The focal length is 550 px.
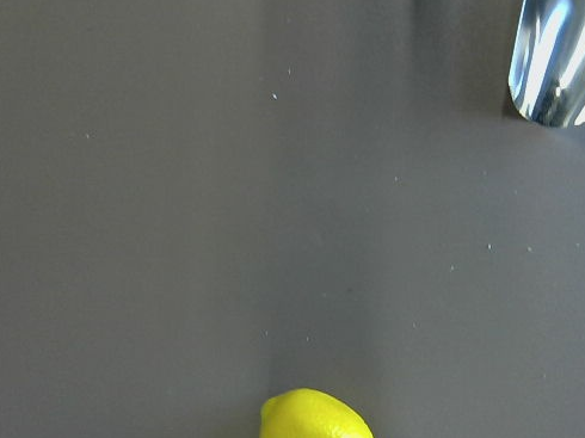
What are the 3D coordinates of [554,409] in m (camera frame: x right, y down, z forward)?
(0.188, 0.137, 0.388)

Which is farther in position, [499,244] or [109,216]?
[109,216]

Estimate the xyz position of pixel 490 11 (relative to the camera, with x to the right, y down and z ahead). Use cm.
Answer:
(15.3, -16.2, 42.3)

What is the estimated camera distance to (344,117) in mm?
439

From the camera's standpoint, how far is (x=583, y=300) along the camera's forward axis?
390 millimetres

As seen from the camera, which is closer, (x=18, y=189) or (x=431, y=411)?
(x=431, y=411)

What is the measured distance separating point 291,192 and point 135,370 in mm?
193

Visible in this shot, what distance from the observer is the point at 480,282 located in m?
0.41

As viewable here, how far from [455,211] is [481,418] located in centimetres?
15.3

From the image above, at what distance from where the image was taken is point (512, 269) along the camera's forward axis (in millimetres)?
403

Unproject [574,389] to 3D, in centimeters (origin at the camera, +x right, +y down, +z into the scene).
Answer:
(20.2, 12.3, 38.6)

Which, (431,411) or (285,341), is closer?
(431,411)

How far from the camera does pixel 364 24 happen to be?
0.44m

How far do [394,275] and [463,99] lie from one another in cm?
14.6

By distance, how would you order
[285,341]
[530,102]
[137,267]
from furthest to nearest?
[137,267] > [285,341] > [530,102]

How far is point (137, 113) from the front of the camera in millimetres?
476

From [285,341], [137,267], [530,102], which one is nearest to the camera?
[530,102]

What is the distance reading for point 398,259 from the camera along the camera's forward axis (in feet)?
1.38

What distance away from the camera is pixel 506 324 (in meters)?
0.40

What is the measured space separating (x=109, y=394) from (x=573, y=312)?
36.8 centimetres

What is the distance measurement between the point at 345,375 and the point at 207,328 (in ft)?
0.38

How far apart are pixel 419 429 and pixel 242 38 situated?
340 millimetres

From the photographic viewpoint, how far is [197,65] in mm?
469
